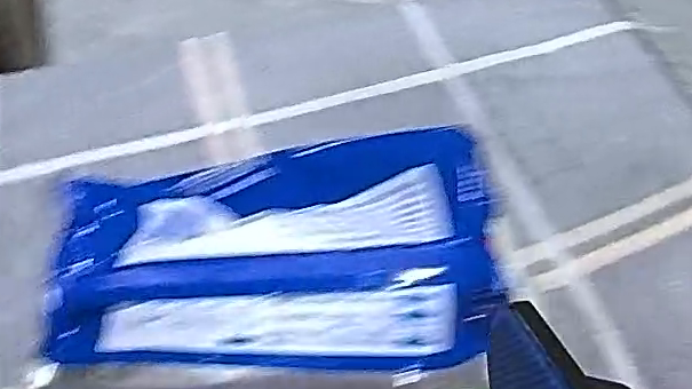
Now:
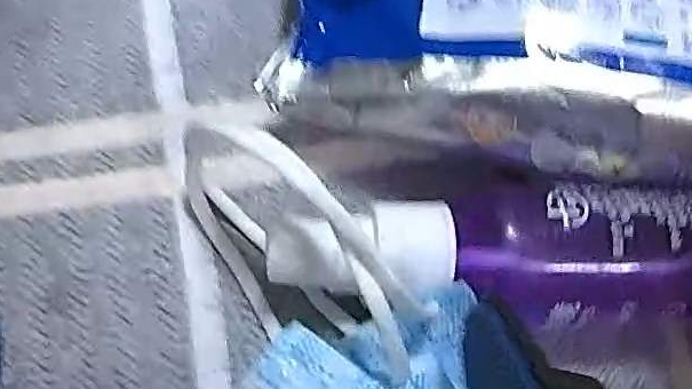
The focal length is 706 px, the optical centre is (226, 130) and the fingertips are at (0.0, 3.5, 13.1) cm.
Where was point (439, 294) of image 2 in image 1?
out of view
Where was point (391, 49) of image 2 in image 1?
[89, 358]
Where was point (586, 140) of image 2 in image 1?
out of view
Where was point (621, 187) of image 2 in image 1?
out of view
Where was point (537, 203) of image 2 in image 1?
out of view
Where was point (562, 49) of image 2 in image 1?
[183, 353]
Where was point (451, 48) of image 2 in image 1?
[116, 357]
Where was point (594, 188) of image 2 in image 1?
out of view
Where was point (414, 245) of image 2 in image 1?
out of view
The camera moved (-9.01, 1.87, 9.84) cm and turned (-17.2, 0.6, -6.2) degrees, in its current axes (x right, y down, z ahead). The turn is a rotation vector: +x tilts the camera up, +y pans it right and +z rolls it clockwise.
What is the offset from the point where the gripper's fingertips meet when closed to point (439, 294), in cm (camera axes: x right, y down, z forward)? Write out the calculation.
Match in image 1: out of view, so can't triangulate
Estimated depth ≈ 13.0 cm
Right of the camera ≈ 4.1 cm
Down from the camera ≈ 3.2 cm
Offset = (right, down, depth) − fingertips = (4.1, 3.2, 13.0) − (0.0, 3.5, 13.1) = (4.1, -0.3, -0.1) cm
Would closing now pinch that exact spot? maybe
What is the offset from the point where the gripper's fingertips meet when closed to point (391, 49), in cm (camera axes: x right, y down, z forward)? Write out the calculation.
Match in image 1: (89, 358)
Lens distortion: small
With the camera's turn undone = (89, 358) rotated by (17.2, -0.6, 6.2) degrees = (76, 124)
Disparity in x = 76 − 391 = -315 px
Pixels from centre = 76 − 226 = -150 px
Depth = (focal length × move right − pixels from centre × move ahead) ÷ disparity = (706 × (-9.01) − (-150) × 9.84) ÷ (-315) = (-6361.06 − (-1476)) ÷ (-315) = -4885.06 ÷ (-315) = 15.5 cm
Right of the camera = (x − centre x) × depth ÷ focal length = (391 − 226) × 15.5 ÷ 706 = 3.6 cm
Down from the camera = (y − centre y) × depth ÷ focal length = (49 − 130) × 15.5 ÷ 706 = -1.8 cm
Offset = (right, down, depth) − fingertips = (3.6, -1.8, 15.5) − (0.0, 3.5, 13.1) = (3.6, -5.3, 2.4) cm
Would closing now pinch that exact spot? no
